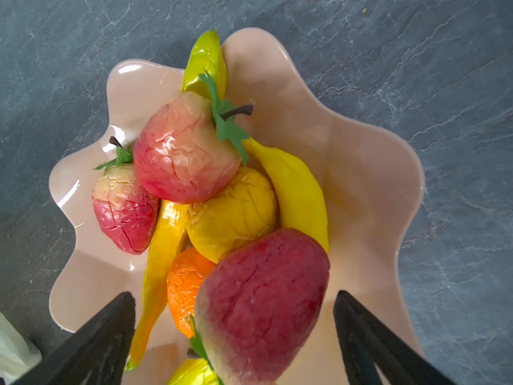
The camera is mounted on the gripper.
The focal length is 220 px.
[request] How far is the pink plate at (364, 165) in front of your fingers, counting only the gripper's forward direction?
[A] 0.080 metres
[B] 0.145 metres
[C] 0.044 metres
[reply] C
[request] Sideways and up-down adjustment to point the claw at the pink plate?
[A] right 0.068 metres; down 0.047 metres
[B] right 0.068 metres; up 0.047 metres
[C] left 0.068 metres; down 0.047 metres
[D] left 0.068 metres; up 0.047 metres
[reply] B
